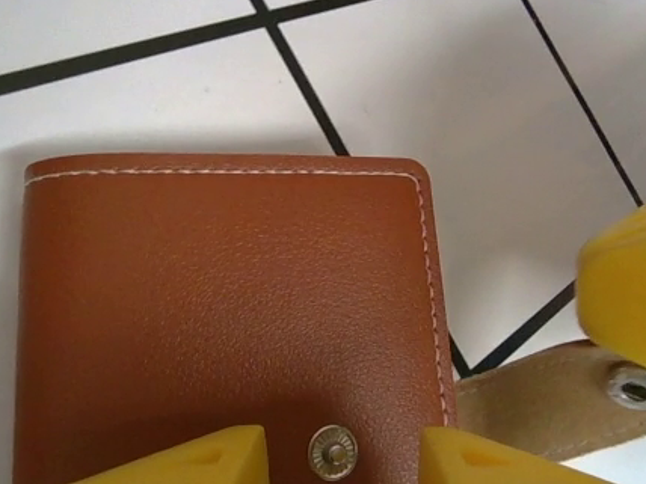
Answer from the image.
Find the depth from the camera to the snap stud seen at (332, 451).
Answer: 9.9 centimetres.
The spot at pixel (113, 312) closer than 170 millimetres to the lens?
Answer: Yes.
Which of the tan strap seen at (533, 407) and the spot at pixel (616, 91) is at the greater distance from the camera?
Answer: The spot at pixel (616, 91).
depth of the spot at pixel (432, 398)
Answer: 10.7 centimetres.
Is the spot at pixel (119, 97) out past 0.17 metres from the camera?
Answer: No.
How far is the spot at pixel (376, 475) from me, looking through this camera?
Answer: 10.0 centimetres.
